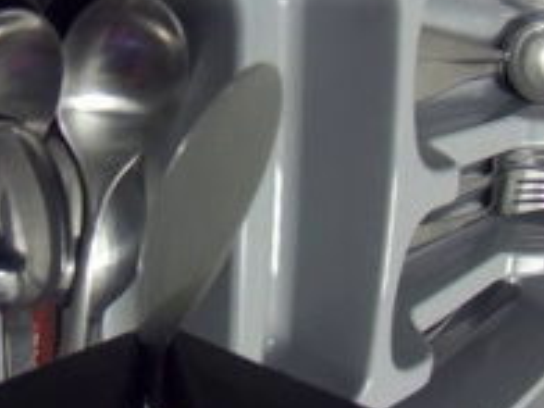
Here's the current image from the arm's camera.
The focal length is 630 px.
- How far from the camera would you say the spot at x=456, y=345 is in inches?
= 12.6
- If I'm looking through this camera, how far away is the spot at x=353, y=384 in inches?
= 7.2
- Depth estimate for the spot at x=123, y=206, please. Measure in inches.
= 5.3
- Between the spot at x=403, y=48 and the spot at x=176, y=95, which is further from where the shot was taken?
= spot at x=403, y=48
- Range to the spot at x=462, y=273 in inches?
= 10.6
